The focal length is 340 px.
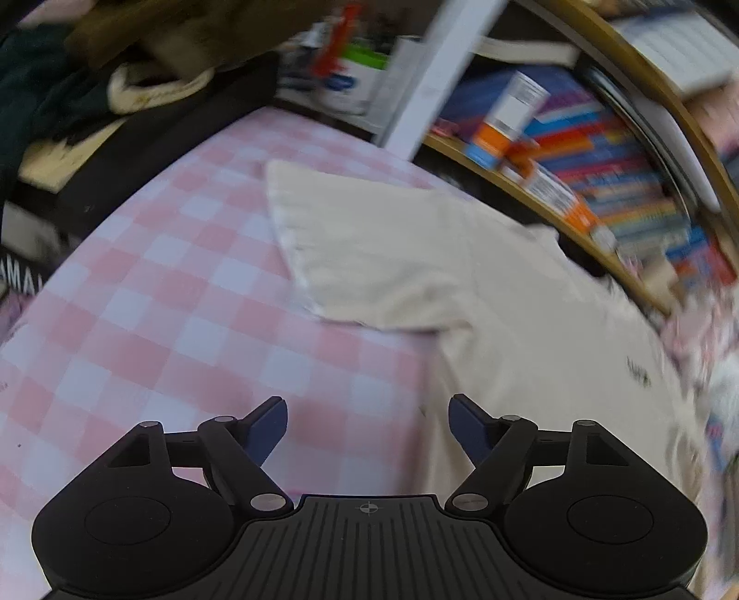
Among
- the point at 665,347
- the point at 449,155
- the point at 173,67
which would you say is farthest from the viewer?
the point at 665,347

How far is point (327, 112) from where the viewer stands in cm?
44.3

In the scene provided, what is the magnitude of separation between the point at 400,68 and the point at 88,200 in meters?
0.415

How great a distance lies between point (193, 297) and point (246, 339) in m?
0.044

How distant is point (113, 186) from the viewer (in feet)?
0.656

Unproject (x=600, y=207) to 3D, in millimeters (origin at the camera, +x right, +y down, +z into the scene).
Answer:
(412, -196, 495)

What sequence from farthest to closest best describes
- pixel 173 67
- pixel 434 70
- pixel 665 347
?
pixel 665 347, pixel 434 70, pixel 173 67

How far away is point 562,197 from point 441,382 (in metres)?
0.399

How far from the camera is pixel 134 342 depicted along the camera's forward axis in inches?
6.21

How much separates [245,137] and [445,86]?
0.243 m

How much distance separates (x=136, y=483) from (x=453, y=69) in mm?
451

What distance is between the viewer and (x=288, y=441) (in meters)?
0.167

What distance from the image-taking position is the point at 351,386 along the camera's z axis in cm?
20.1

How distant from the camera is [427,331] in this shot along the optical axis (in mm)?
253

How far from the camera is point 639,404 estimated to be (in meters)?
0.334

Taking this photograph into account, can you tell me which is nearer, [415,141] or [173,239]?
[173,239]

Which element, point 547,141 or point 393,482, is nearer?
point 393,482

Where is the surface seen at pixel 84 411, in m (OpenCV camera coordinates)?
(-0.145, 0.048, 0.124)

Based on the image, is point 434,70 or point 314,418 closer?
point 314,418

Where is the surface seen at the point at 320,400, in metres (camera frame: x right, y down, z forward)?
(-0.028, 0.047, 0.188)

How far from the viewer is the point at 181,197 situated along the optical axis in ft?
0.760

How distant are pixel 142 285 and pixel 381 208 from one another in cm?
22.9

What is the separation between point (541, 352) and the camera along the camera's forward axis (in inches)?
11.74
